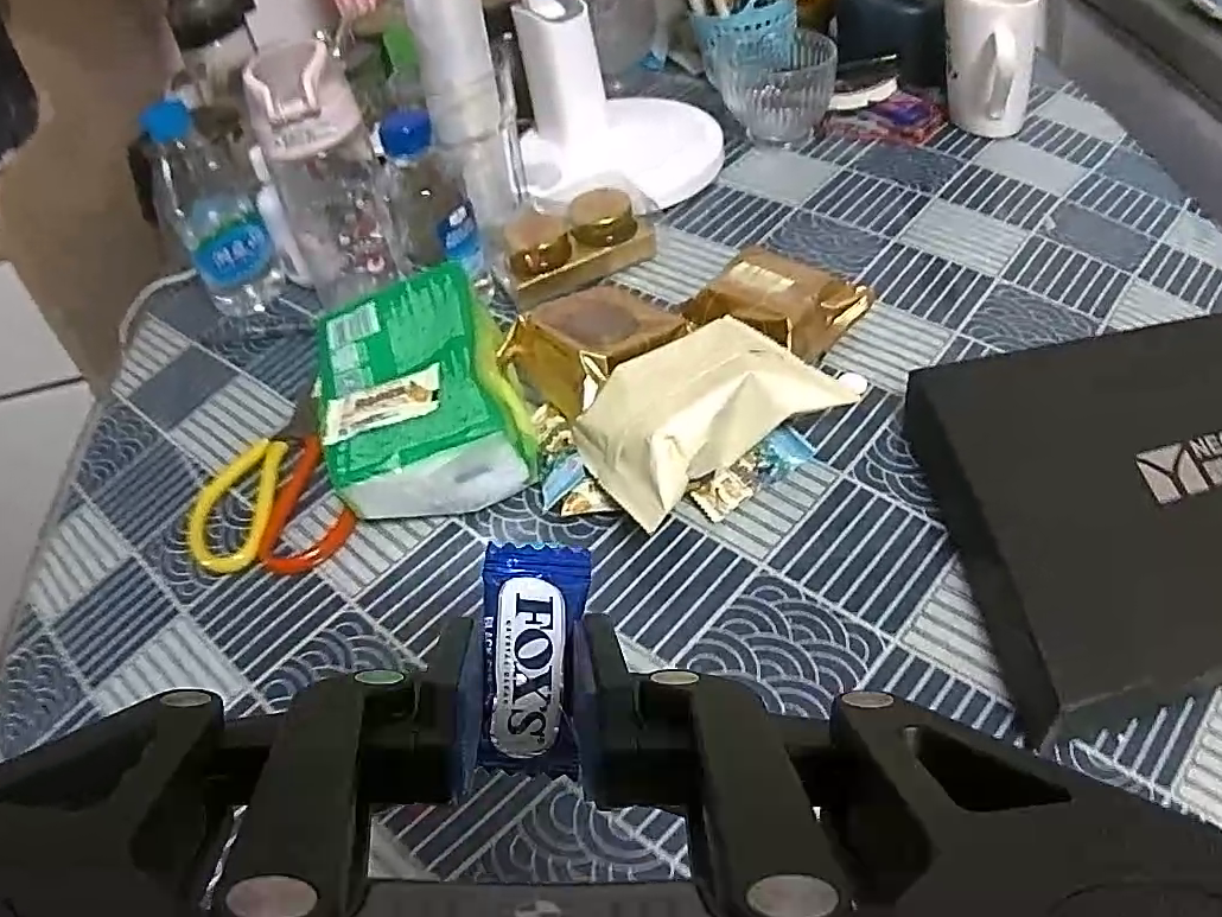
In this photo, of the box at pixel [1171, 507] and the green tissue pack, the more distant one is the green tissue pack.
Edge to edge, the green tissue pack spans 10.6 cm.
